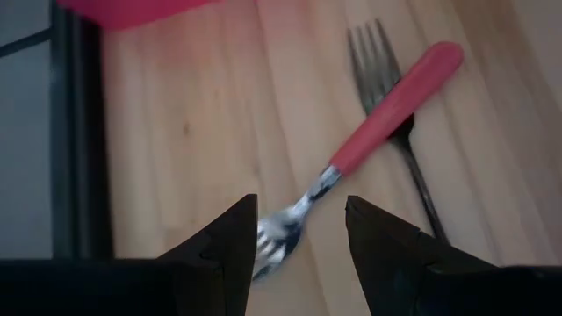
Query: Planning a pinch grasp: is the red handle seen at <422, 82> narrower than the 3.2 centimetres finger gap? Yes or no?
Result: Yes
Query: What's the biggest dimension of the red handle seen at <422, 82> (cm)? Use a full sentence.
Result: The physical length of the red handle seen at <422, 82> comes to roughly 9.6 centimetres.
